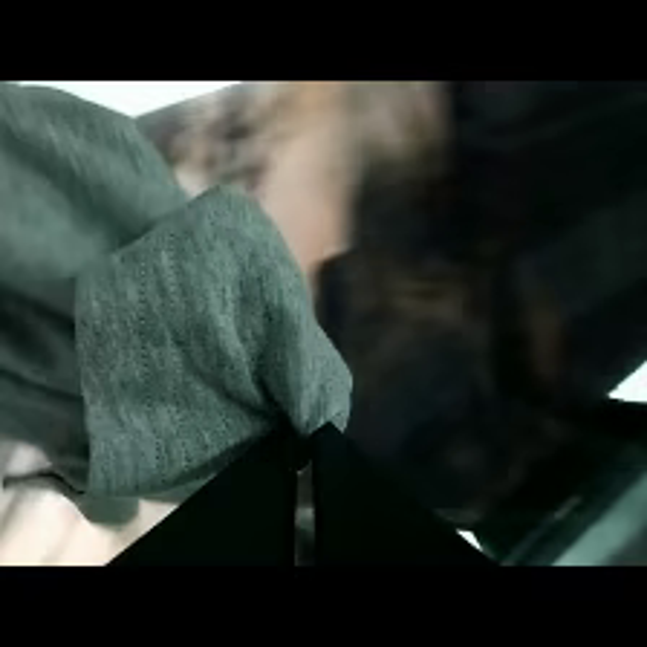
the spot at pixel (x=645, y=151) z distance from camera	492 mm.
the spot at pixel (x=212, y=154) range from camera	351 mm.
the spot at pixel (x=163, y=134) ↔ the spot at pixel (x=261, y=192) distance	58 mm.
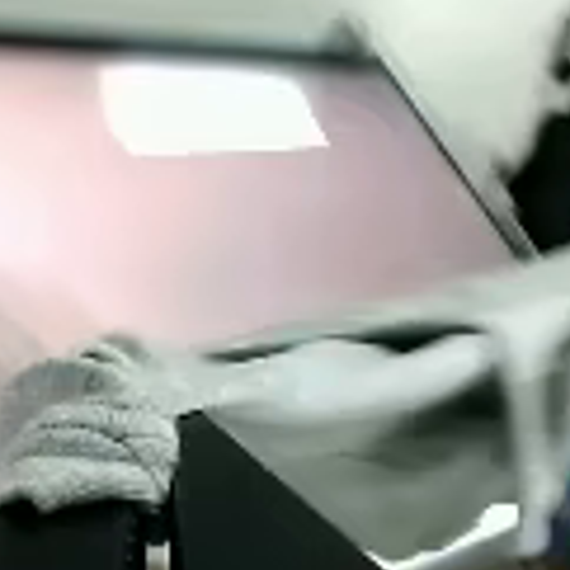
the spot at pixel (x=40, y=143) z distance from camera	1044 mm.
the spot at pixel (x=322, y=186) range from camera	1256 mm.
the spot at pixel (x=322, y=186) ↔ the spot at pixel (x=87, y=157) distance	296 mm.
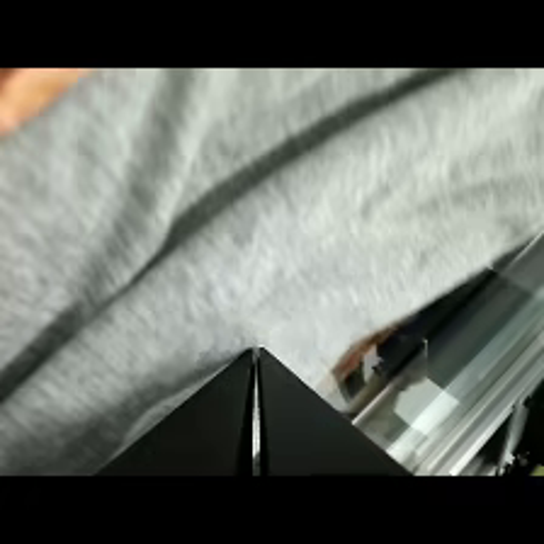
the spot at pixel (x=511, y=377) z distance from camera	463 mm.
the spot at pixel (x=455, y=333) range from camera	375 mm.
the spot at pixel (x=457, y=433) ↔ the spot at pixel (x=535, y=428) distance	128 mm.
